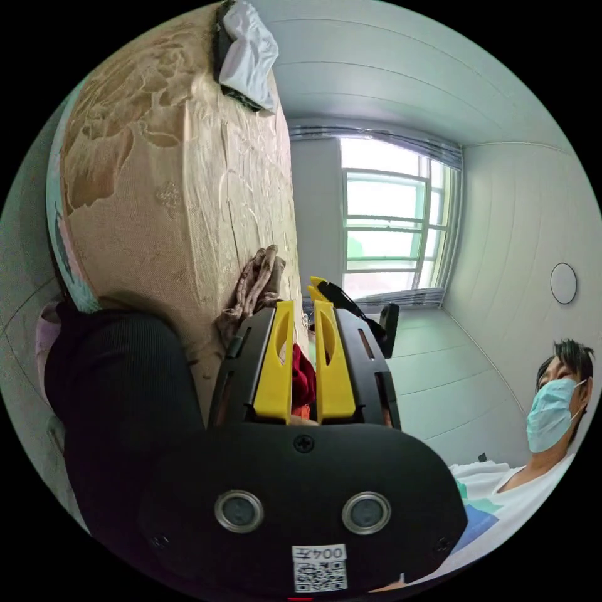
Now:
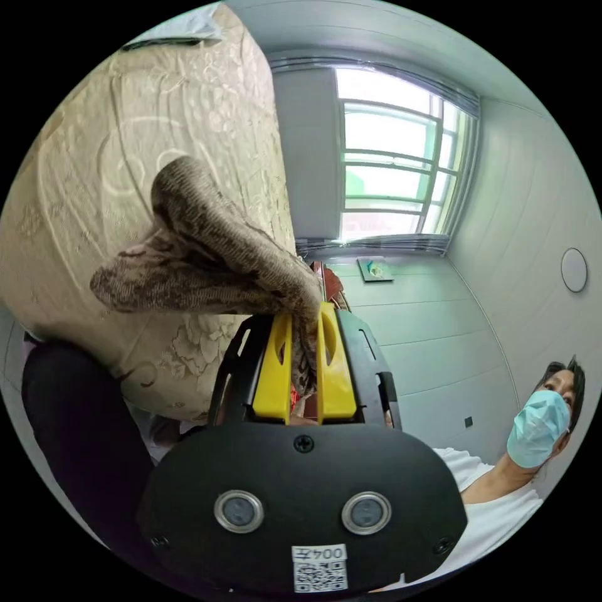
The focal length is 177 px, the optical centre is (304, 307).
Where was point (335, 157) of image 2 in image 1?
[338, 223]
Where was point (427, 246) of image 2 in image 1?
[423, 300]
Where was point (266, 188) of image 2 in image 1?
[286, 248]
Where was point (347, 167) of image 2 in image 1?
[349, 232]
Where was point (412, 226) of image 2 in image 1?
[408, 282]
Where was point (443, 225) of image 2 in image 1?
[437, 278]
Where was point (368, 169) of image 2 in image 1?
[367, 233]
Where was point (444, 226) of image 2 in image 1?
[438, 279]
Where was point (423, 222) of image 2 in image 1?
[418, 278]
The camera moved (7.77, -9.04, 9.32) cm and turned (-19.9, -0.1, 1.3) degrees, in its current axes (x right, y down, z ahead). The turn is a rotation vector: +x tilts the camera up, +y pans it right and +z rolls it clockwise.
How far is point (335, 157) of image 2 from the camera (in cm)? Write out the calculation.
Match in image 1: (338, 223)
Lens distortion: too large to triangulate
Depth by eye ≈ 179.3 cm
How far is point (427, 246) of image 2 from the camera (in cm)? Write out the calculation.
Match in image 1: (423, 300)
Lens distortion: too large to triangulate
Depth by eye ≈ 282.8 cm
